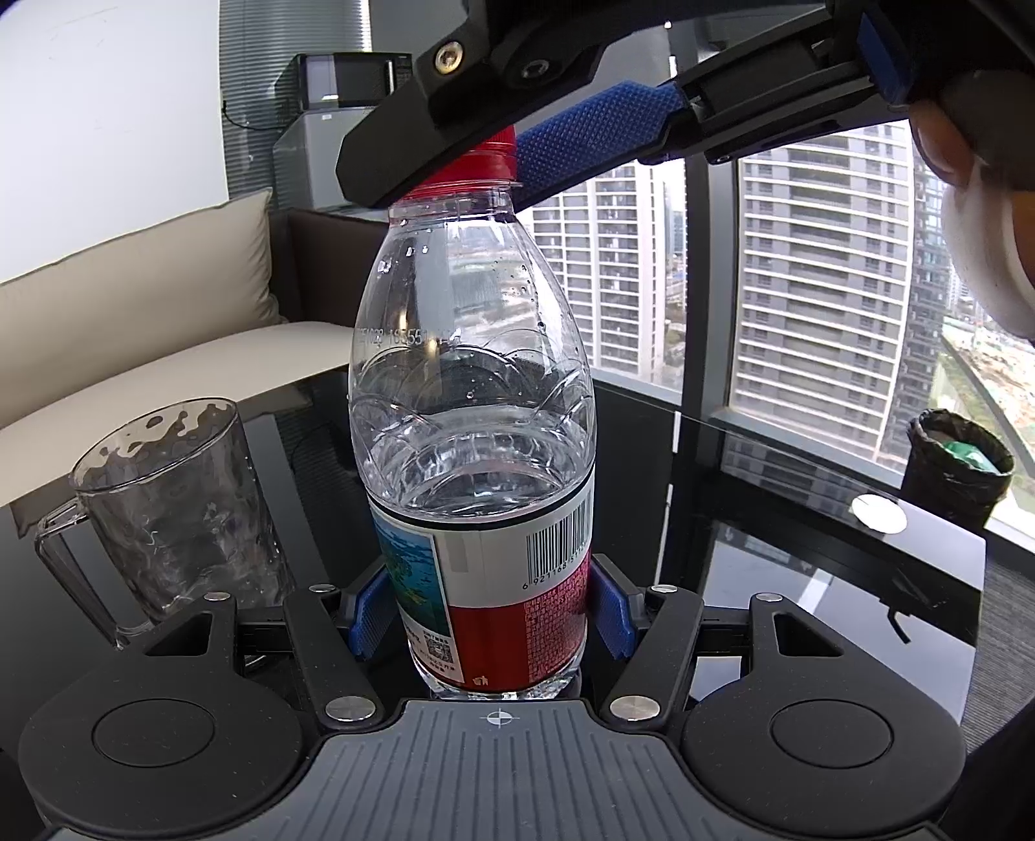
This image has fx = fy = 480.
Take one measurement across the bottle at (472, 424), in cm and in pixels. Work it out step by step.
Real span ≈ 5.8 cm
Opposite edges: (355, 450), (593, 399)
Span in pixels = √((593 - 355)² + (450 - 399)²) = 243 px
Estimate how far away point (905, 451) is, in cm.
88.2
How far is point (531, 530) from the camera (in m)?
0.106
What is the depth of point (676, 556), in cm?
24.0
